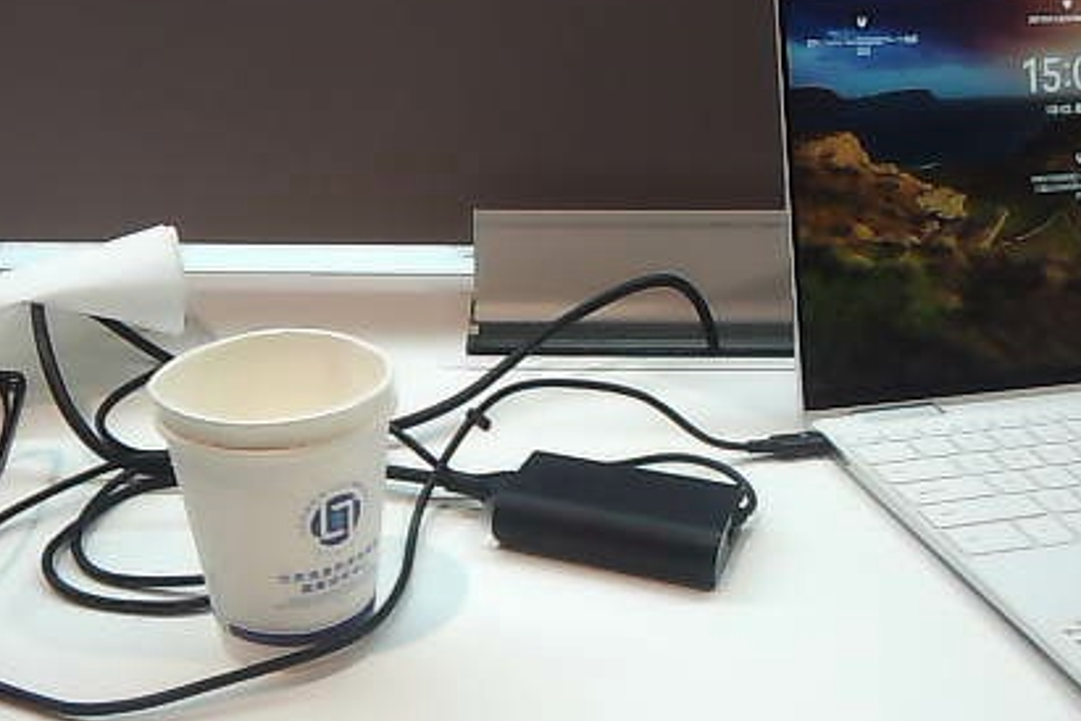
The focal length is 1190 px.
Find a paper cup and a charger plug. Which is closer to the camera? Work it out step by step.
Paper cup: at (264, 401), depth ≈ 39.9 cm
Charger plug: at (614, 517), depth ≈ 44.6 cm
Depths: 39.9 < 44.6
Closer: paper cup
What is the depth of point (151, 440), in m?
0.546
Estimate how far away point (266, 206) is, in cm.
73.2
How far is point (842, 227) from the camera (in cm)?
55.4
